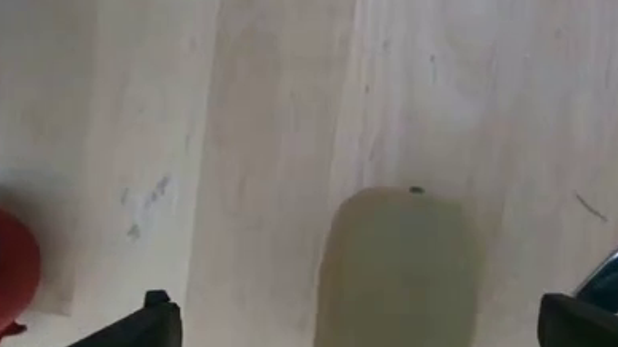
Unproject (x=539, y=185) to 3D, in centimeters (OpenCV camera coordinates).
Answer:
(7.4, 0.4, 16.5)

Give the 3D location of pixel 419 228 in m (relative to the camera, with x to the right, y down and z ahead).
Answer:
(0.029, 0.015, 0.134)

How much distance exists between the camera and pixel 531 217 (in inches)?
6.53

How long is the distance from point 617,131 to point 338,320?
10.6 cm

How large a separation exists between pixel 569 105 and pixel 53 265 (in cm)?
19.6

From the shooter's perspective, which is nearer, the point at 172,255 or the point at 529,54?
the point at 529,54

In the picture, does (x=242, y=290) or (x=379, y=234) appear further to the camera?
(x=242, y=290)

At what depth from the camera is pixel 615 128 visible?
161mm

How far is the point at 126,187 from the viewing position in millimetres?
195

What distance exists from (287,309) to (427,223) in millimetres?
70

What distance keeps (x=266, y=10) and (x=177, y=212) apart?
7.9 cm

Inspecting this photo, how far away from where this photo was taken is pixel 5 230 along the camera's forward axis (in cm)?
17.9

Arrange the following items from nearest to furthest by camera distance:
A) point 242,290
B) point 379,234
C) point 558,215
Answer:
point 379,234 < point 558,215 < point 242,290

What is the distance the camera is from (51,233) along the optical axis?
201mm

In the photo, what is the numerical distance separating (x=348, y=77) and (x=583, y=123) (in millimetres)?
77

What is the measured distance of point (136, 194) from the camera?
0.636 ft

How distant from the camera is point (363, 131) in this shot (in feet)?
0.581

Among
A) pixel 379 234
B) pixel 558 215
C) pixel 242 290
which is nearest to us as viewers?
pixel 379 234

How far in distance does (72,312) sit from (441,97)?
0.161 meters

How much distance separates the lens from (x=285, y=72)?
0.599 ft

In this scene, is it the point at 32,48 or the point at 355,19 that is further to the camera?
the point at 32,48

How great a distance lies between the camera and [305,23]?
18.2cm

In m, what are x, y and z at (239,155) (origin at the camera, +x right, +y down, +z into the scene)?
(-0.025, -0.006, 0.186)
